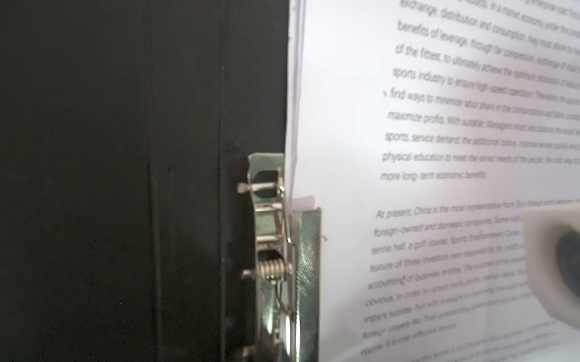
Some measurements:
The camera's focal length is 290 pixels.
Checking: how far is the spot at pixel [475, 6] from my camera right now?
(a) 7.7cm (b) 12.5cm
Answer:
(b) 12.5cm
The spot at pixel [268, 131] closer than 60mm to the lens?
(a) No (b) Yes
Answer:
(a) No
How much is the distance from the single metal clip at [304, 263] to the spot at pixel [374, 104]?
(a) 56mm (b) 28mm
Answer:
(a) 56mm
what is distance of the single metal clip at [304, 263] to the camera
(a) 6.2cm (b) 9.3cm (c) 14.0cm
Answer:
(b) 9.3cm
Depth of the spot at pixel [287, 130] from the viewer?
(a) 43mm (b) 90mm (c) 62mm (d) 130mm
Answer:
(b) 90mm
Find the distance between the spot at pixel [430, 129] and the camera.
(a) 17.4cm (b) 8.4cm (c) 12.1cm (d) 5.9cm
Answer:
(c) 12.1cm
